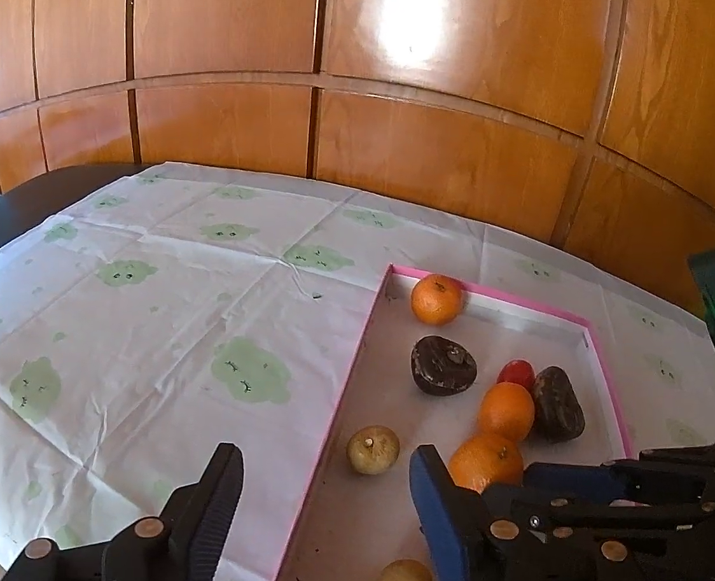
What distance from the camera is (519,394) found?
0.696 feet

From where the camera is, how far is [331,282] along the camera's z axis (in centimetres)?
34.2

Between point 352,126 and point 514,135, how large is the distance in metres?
0.23

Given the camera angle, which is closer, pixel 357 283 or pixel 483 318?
pixel 483 318

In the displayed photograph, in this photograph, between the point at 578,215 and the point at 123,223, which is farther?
the point at 578,215

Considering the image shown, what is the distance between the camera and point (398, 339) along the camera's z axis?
0.937 ft

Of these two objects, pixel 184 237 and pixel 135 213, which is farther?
pixel 135 213

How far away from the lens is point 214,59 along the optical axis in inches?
20.57

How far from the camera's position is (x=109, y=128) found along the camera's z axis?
0.64 meters

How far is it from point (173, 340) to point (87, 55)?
0.74 meters

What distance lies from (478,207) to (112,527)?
21.62 inches

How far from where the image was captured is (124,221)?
1.380 ft

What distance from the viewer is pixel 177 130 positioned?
609 millimetres

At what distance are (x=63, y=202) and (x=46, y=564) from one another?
626mm

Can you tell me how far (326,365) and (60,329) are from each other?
227mm

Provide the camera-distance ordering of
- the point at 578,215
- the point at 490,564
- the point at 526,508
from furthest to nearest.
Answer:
1. the point at 578,215
2. the point at 526,508
3. the point at 490,564

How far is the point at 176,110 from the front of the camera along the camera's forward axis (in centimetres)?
58.9

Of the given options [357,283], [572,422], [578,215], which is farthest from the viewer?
[578,215]

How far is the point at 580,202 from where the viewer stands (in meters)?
0.48

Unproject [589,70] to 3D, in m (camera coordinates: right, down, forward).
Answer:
(0.303, -0.297, 0.385)

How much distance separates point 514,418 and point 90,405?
0.26 meters

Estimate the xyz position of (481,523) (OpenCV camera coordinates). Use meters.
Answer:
(0.029, 0.051, 0.074)

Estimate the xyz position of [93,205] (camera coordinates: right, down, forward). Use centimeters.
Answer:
(-37.4, -13.7, 46.4)
